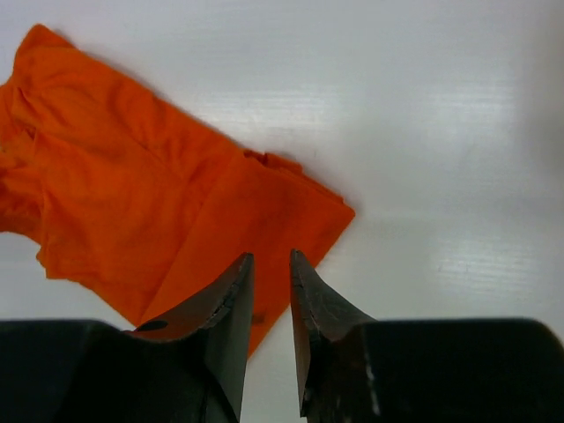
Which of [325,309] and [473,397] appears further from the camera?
[325,309]

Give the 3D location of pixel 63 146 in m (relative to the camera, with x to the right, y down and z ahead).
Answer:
(-0.179, -0.055, 0.280)

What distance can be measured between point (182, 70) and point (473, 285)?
9.75 inches

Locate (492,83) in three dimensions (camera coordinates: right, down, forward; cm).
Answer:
(11.8, -7.4, 19.5)

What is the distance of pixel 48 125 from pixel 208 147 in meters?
0.138

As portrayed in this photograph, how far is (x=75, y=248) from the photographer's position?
30.7 cm

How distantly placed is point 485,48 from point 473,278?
0.450ft

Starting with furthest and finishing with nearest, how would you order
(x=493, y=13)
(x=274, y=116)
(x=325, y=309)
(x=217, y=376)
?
(x=274, y=116)
(x=493, y=13)
(x=325, y=309)
(x=217, y=376)

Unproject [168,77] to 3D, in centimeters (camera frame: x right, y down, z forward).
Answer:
(-8.4, -10.0, 25.4)

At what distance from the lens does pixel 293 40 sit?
8.76 inches

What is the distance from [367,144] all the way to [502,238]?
101 mm

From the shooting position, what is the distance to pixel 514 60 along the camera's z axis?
190mm

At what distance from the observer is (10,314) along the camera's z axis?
0.369 metres

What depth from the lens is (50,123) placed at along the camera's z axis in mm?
273

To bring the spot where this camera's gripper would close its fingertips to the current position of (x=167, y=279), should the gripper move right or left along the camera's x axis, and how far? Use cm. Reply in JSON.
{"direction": "left", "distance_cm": 7.8}

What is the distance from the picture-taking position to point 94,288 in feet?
1.029

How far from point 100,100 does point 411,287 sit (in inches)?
10.43

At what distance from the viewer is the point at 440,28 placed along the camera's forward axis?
0.646 ft

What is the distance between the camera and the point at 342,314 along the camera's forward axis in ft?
0.266

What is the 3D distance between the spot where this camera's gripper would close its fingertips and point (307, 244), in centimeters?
8.4

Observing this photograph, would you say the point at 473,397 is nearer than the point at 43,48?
Yes

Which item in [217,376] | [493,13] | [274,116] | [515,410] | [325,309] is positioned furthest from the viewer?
[274,116]

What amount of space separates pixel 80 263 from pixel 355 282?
241 mm

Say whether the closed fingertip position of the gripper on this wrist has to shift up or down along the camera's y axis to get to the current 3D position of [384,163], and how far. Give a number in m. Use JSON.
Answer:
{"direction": "up", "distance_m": 0.052}

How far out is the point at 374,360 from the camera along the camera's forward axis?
0.103 feet

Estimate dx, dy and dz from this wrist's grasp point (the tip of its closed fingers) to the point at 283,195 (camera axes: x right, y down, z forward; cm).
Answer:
(0.5, -3.1, 7.2)

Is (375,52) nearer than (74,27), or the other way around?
(375,52)
